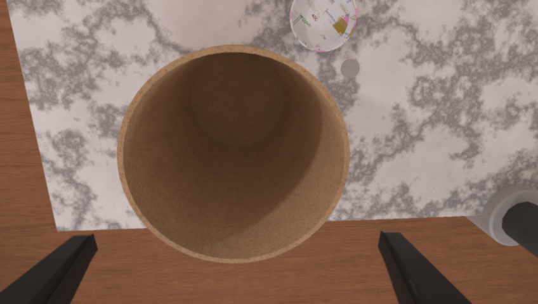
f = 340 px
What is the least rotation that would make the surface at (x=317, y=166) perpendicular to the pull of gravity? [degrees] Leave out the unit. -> 89
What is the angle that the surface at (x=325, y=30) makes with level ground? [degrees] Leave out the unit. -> 0
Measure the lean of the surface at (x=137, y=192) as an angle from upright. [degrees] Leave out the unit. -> 0
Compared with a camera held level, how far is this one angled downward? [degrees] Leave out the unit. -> 71
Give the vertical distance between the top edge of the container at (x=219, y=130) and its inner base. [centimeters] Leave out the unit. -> 22
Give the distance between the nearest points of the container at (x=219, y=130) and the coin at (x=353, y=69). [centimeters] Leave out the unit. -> 7
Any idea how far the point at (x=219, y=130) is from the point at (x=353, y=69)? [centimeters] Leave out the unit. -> 18
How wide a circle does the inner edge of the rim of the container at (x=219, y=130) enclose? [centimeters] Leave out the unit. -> 13
